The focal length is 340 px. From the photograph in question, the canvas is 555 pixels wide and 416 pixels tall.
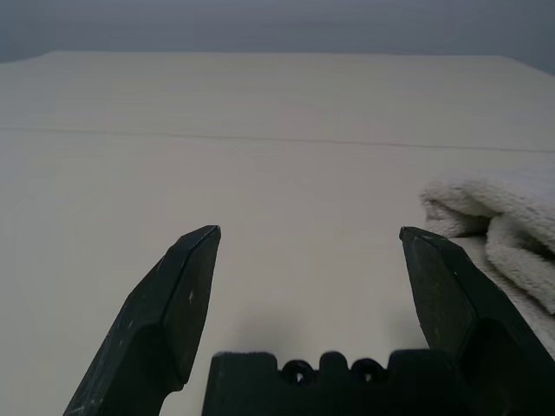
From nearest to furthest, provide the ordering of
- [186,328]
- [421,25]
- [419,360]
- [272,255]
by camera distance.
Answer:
[419,360]
[186,328]
[272,255]
[421,25]

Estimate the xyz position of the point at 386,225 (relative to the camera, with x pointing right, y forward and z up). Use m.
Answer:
(0.081, 0.243, -0.012)

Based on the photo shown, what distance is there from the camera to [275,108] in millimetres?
490

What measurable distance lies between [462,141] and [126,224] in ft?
1.169

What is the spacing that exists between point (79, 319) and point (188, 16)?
0.744 meters

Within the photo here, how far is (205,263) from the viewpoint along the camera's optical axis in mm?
109

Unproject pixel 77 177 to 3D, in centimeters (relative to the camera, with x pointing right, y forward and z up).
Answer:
(-18.0, 31.5, 2.9)

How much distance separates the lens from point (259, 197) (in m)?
0.279

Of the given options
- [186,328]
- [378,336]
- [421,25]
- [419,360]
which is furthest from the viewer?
[421,25]

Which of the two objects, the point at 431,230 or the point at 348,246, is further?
the point at 348,246

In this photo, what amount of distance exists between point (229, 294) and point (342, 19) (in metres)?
0.700

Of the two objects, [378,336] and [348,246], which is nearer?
[378,336]

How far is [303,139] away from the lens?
0.390m

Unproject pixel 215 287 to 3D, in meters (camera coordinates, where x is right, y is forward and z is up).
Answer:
(-0.032, 0.193, -0.044)

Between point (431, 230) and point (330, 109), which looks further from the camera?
point (330, 109)

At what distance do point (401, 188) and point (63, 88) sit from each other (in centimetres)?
62.9

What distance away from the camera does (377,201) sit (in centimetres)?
27.2

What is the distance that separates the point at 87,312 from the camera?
0.583 ft

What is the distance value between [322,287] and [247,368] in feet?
0.446

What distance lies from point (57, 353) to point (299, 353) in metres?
0.112

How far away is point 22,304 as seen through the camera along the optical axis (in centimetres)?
18.2

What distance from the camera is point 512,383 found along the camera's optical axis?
0.069 meters

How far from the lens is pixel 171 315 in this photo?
3.17 inches
